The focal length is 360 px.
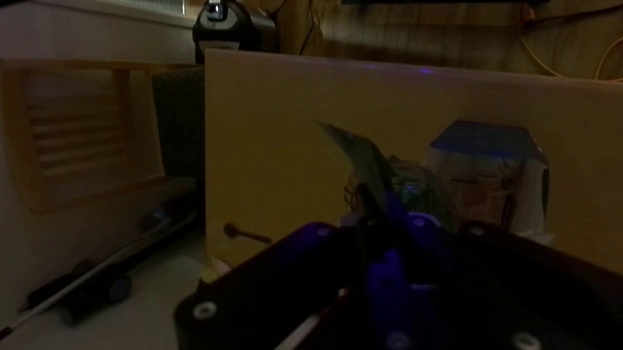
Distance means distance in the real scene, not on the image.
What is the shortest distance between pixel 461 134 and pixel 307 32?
45.99 inches

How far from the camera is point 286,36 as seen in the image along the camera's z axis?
1.534 meters

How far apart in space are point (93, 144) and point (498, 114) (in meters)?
1.208

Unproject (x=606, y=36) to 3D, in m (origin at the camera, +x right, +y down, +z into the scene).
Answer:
(0.887, -0.425, 1.085)

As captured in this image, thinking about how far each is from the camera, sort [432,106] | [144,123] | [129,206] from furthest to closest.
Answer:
[129,206] → [144,123] → [432,106]

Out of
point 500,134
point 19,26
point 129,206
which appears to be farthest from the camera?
point 129,206

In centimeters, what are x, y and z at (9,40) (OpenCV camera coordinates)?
(-85.1, -38.1, 99.9)

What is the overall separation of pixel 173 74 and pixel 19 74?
419 millimetres

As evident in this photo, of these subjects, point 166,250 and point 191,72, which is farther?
point 166,250

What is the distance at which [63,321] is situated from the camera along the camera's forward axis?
1183 mm

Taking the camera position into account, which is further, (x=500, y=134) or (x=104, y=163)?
(x=104, y=163)

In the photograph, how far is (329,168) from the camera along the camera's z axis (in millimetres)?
721

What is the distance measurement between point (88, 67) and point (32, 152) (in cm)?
30.9

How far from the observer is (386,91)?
0.636 metres

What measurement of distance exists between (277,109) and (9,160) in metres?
0.860

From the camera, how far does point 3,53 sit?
0.994m

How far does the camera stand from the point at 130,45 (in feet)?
4.347

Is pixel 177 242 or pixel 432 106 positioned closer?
pixel 432 106

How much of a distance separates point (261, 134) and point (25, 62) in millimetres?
770

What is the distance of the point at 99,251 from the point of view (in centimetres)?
133.7

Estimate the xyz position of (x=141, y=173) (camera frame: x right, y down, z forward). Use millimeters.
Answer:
(-647, -11, 1342)

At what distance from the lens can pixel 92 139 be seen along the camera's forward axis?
1.193 m

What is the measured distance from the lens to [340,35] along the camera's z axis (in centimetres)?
142.8
